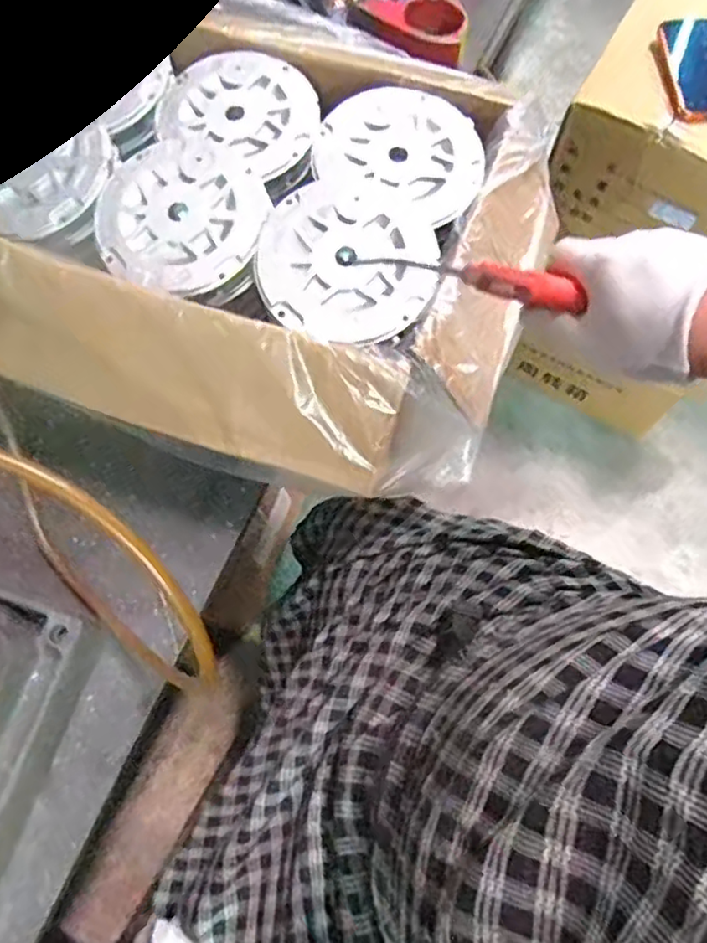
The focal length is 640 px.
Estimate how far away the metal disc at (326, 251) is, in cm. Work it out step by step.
Edges: (254, 257), (439, 257)
Actual span ~ 14.2 cm
Span in pixels = 439 - 254 = 185 px
Distance from the camera = focal length * actual span / span in pixels = 640 * 14.2 / 185 = 49.1 cm
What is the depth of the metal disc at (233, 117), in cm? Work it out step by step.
Edges: (172, 82), (314, 141)
Actual span ~ 13.2 cm
Span in pixels = sqrt((314 - 172)**2 + (141 - 82)**2) = 154 px
Distance from the camera = focal length * actual span / span in pixels = 640 * 13.2 / 154 = 54.9 cm
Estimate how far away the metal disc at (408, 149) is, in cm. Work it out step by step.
Edges: (323, 119), (481, 186)
Actual span ~ 13.9 cm
Span in pixels = sqrt((481 - 323)**2 + (186 - 119)**2) = 172 px
Distance from the camera = focal length * actual span / span in pixels = 640 * 13.9 / 172 = 51.7 cm
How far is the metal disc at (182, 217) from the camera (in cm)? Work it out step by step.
Edges: (94, 211), (271, 211)
Actual span ~ 14.0 cm
Span in pixels = 271 - 94 = 177 px
Distance from the camera = focal length * actual span / span in pixels = 640 * 14.0 / 177 = 50.6 cm
